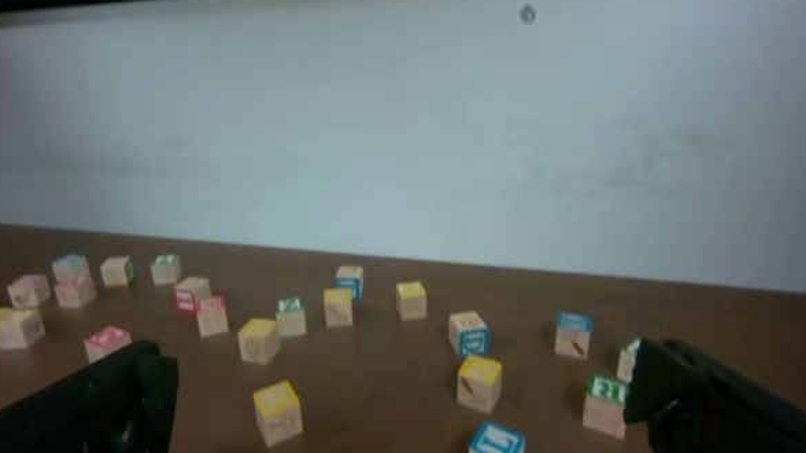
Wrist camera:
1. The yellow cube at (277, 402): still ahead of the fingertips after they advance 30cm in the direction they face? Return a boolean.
False
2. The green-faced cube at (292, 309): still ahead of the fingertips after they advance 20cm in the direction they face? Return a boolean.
True
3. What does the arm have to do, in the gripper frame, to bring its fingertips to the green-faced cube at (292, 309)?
Left: 10.2cm / down: 24.3cm / forward: 33.3cm.
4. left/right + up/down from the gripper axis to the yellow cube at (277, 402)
Left: 8.6cm / down: 22.6cm.
